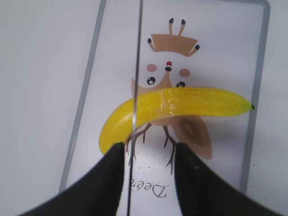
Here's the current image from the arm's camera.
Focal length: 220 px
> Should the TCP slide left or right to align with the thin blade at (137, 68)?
left
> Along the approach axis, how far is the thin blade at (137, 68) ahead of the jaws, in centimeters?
18.6 centimeters
